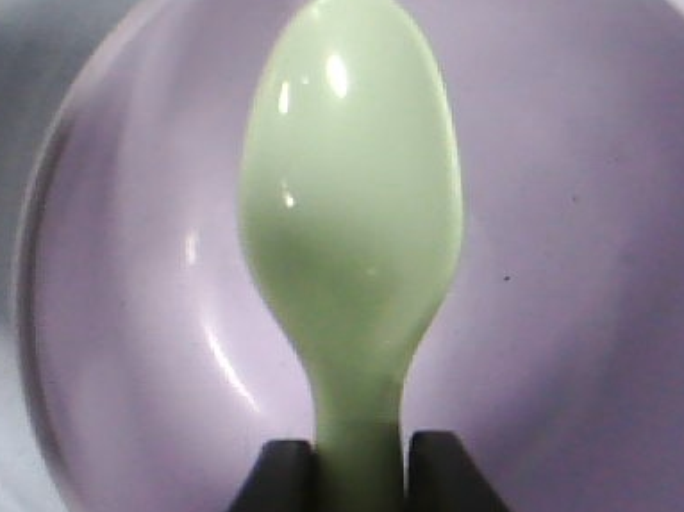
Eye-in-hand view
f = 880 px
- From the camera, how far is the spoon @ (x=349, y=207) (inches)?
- Its depth is about 4.9 in.
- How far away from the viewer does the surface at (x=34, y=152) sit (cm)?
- It's roughly 18.8 cm from the lens.
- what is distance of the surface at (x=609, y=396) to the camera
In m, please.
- It's 0.184 m away.
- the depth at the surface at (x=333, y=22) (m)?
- That's 0.133 m.
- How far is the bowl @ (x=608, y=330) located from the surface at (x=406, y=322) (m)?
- Somewhere around 0.082 m.
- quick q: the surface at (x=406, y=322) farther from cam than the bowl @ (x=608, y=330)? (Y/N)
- N
